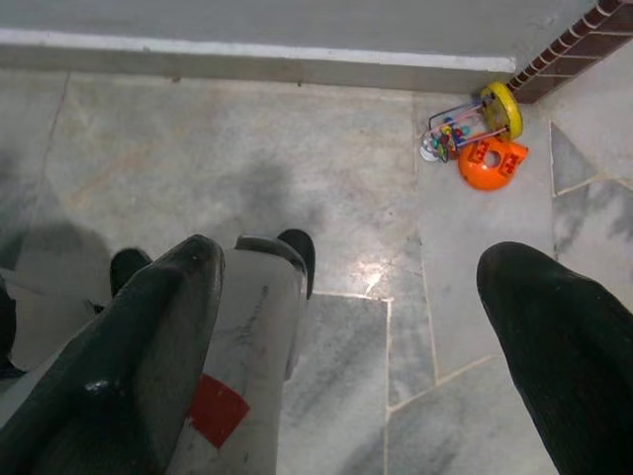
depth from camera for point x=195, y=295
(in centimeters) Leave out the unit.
8.1
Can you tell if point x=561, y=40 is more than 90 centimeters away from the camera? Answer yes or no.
no
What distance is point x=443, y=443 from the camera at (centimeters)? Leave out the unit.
62.8
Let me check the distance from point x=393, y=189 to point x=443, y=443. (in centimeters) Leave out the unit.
40.5
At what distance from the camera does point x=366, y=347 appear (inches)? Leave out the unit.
24.9
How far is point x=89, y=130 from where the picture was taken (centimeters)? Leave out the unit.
64.7
